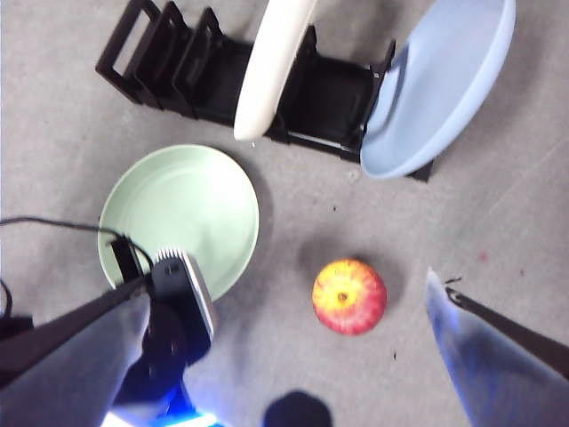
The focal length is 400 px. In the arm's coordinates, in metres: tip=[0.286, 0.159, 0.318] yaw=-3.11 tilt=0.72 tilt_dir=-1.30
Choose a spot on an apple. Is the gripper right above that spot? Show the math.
Apple: at (350, 296)
Going straight down, the gripper lands at: (347, 329)
Gap right in the picture: about 0.008 m
Gap up in the picture: about 0.026 m
Picture right, in the arm's axes = (cos(yaw), sin(yaw)) = (cos(-3.11), sin(-3.11)) = (-1.000, -0.032)
Picture up, in the arm's axes = (-sin(yaw), cos(yaw)) = (0.032, -1.000)
Move = gap right * picture right + gap up * picture up = 0.008 * (-1.000, -0.032) + 0.026 * (0.032, -1.000) = (-0.007, -0.026) m
Target = tip + move = (0.286, 0.159) + (-0.007, -0.026) = (0.279, 0.133) m
Length of the move = sqrt((-0.007)^2 + (-0.026)^2) = 0.027 m
Lined up (within 0.02 m)? 0.027 >= 0.02, so no
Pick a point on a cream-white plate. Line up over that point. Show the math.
Cream-white plate: at (271, 61)
Going straight down, the gripper lands at: (347, 329)
Gap right in the picture: about -0.041 m
Gap up in the picture: about 0.194 m
Picture right, in the arm's axes = (cos(yaw), sin(yaw)) = (cos(-3.11), sin(-3.11)) = (-1.000, -0.032)
Picture up, in the arm's axes = (-sin(yaw), cos(yaw)) = (0.032, -1.000)
Move = gap right * picture right + gap up * picture up = -0.041 * (-1.000, -0.032) + 0.194 * (0.032, -1.000) = (0.047, -0.193) m
Target = tip + move = (0.286, 0.159) + (0.047, -0.193) = (0.333, -0.034) m
Length of the move = sqrt(0.047^2 + (-0.193)^2) = 0.199 m
Lined up already (within 0.02 m)? 0.199 >= 0.02, so no
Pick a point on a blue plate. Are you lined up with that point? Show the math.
Blue plate: at (445, 84)
Going straight down, the gripper lands at: (347, 329)
Gap right in the picture: about 0.098 m
Gap up in the picture: about 0.199 m
Picture right, in the arm's axes = (cos(yaw), sin(yaw)) = (cos(-3.11), sin(-3.11)) = (-1.000, -0.032)
Picture up, in the arm's axes = (-sin(yaw), cos(yaw)) = (0.032, -1.000)
Move = gap right * picture right + gap up * picture up = 0.098 * (-1.000, -0.032) + 0.199 * (0.032, -1.000) = (-0.092, -0.202) m
Target = tip + move = (0.286, 0.159) + (-0.092, -0.202) = (0.194, -0.043) m
Length of the move = sqrt((-0.092)^2 + (-0.202)^2) = 0.222 m
Lined up (within 0.02 m)? 0.222 >= 0.02, so no
